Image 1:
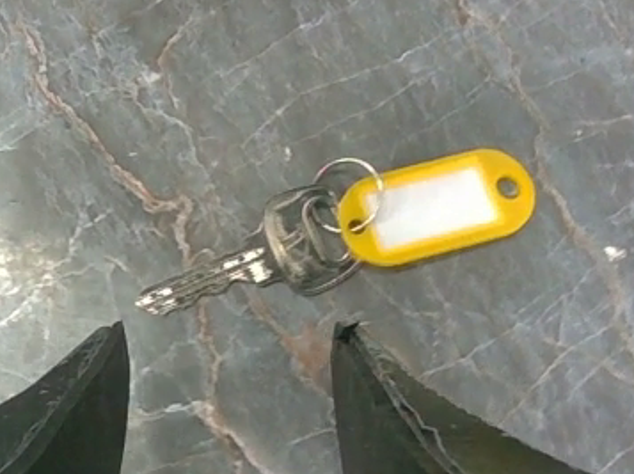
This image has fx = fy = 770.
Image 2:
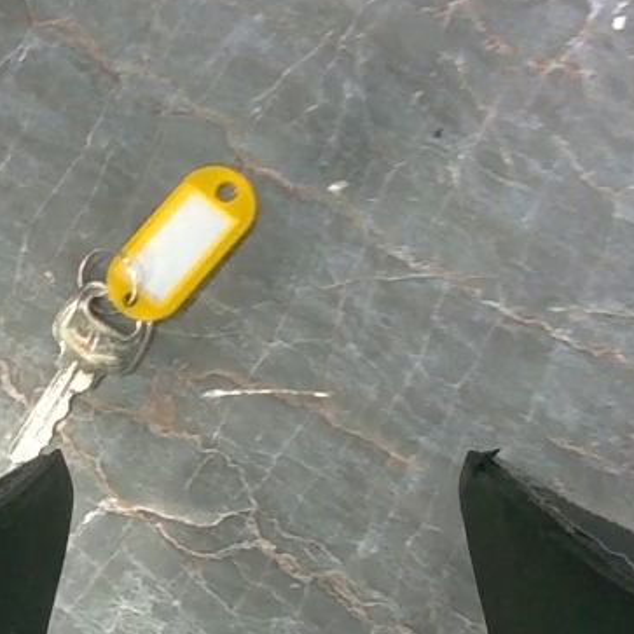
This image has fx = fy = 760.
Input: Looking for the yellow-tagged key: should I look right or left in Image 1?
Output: right
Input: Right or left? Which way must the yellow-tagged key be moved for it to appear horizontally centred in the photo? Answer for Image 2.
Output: right
